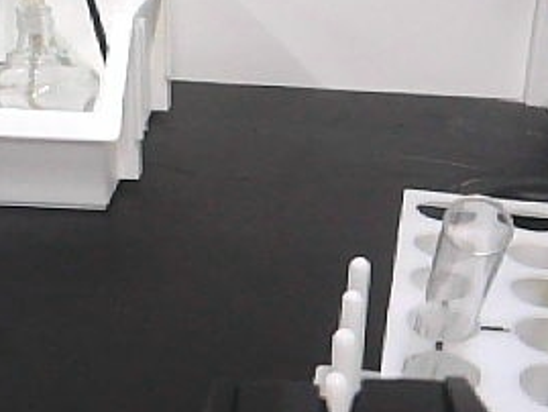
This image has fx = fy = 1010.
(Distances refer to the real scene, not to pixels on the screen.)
spatial distance the point at <449, 127> to the point at <43, 33> = 30.5 cm
point-to-point distance the point at <475, 376>–the point at <288, 406> = 19.6 cm
which farther the point at <475, 376> or the point at <357, 121> = the point at <357, 121>
